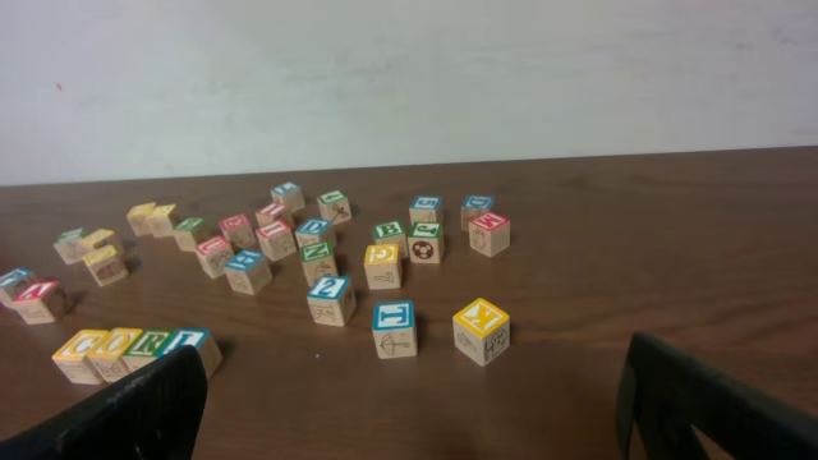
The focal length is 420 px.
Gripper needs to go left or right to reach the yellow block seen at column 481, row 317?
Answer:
Right.
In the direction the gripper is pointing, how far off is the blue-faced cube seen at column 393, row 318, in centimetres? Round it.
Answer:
18 cm.
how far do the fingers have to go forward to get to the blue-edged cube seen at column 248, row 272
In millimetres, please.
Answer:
265 mm.
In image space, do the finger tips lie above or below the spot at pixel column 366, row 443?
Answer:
Above.
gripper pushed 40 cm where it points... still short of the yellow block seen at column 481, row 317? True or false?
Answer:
False.
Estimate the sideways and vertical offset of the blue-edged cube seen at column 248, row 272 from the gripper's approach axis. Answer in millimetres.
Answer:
149 mm to the left and 130 mm down.
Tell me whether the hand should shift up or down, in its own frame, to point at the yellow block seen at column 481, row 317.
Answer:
Down.
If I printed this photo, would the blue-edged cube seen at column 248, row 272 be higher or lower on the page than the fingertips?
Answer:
Higher.
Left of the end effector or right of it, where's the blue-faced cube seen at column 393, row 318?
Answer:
Left.
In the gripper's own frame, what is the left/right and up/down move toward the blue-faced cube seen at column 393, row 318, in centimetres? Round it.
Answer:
1 cm to the left and 12 cm down.
